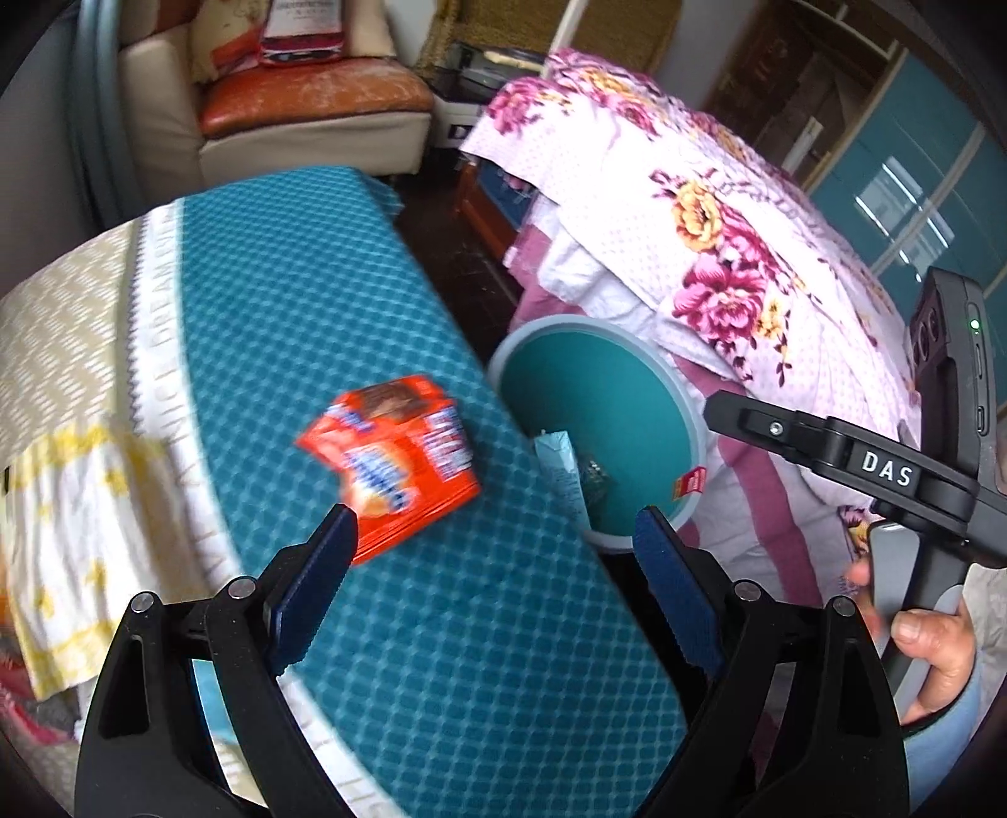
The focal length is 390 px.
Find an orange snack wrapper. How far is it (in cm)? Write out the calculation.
Pixel: (396, 447)
Edge pixels: (341, 483), (461, 426)
Size in pixels = √((461 - 341)² + (483 - 426)²) = 133 px
Real size ≈ 6.0 cm
Depth = focal length × real size / size in pixels = 390 × 6.0 / 133 = 17.6 cm
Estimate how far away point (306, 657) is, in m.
0.142
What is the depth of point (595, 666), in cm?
17.7
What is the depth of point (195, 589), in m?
0.136
